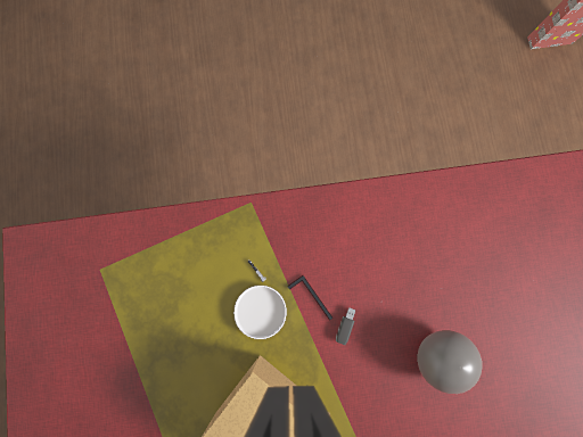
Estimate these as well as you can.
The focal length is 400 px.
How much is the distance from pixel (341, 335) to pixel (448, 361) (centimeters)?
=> 11.8
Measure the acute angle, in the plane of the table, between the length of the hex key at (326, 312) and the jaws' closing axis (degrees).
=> 56
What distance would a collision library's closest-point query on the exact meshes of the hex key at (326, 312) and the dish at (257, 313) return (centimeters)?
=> 1.3
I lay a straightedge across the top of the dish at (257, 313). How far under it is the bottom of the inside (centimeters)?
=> 1.1
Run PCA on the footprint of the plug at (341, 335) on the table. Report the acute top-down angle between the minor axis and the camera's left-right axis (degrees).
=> 24
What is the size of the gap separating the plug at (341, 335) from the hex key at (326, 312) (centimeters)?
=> 1.1
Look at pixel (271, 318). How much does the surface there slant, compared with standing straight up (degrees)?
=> 90
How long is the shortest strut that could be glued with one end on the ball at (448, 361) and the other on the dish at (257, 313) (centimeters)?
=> 15.4
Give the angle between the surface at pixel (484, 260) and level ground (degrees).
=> 0
